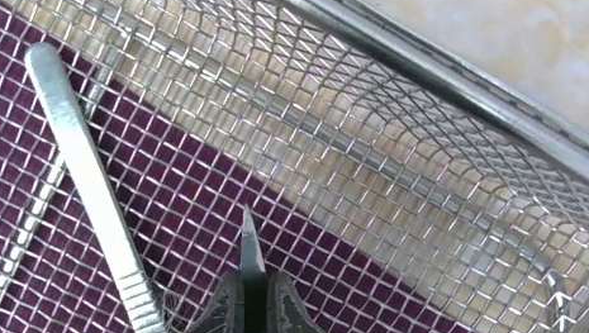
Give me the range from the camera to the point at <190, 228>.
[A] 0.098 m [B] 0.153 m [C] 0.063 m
B
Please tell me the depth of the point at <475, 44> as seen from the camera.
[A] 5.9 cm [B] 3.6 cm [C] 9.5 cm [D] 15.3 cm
D
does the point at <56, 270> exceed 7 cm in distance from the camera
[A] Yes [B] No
A
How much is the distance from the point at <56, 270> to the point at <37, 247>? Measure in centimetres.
0.9 cm
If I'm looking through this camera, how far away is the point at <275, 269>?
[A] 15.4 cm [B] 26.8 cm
A
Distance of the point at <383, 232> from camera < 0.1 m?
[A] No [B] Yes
A
